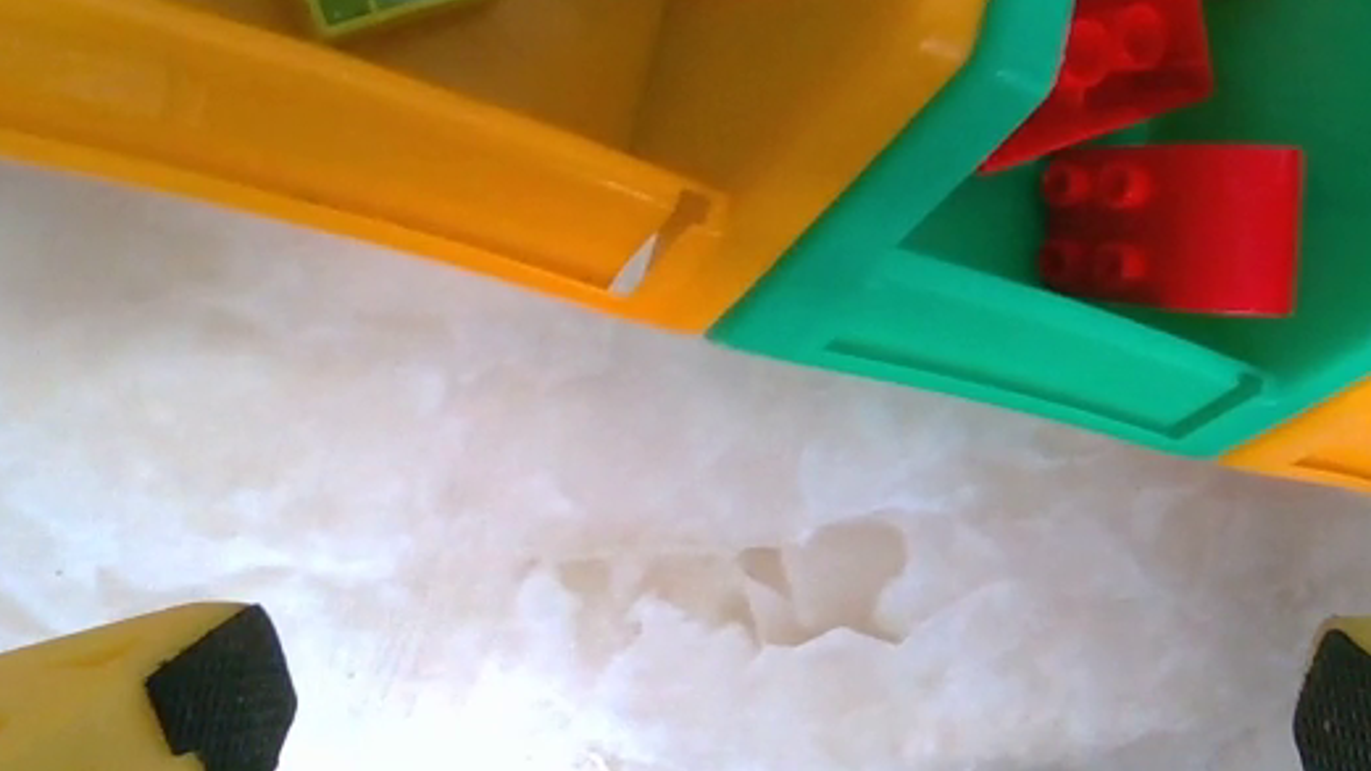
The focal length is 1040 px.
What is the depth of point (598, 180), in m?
0.137
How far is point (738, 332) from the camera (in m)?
0.161
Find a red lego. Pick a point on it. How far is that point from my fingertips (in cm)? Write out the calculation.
Where the fingertips would meet: at (788, 662), depth ~ 9.4 cm
Red lego: at (1156, 224), depth ~ 20.3 cm
Ahead = object depth - fingertip depth = 20.3 - 9.4 = 10.9 cm
Right of the fingertips ~ 7.3 cm
Down from the fingertips ~ -4.6 cm
Total distance = sqrt(ahead**2 + right**2 + down**2) = sqrt(10.9**2 + 7.3**2 + (-4.6)**2) = 13.9 cm
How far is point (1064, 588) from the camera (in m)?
0.246
